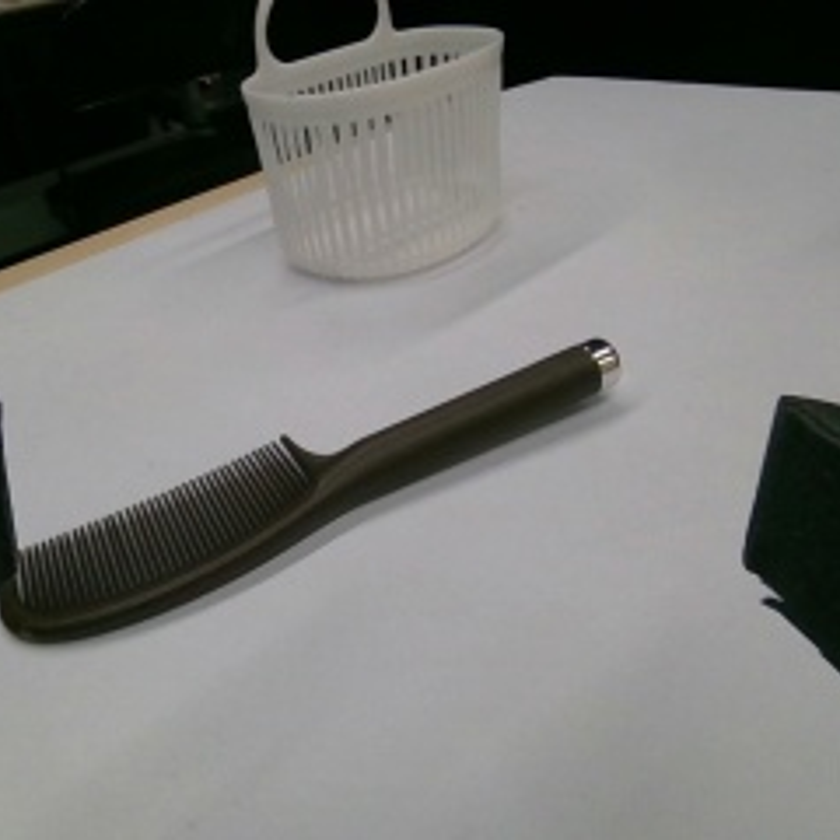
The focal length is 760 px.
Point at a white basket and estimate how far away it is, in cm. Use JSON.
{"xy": [372, 113], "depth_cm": 33.0}
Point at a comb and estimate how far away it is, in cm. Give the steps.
Location: (152, 554)
Opposite edges: (3, 619), (617, 354)
Size in pixels = √((617 - 3)² + (619 - 354)²) = 669 px
Physical size ≈ 21.9 cm
Depth = focal length · physical size / size in pixels = 760 · 21.9 / 669 = 24.9 cm
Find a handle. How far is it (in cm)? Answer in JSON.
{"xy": [530, 397], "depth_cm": 25.9}
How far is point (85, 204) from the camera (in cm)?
130.3
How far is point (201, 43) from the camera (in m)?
1.20
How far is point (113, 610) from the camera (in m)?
0.22
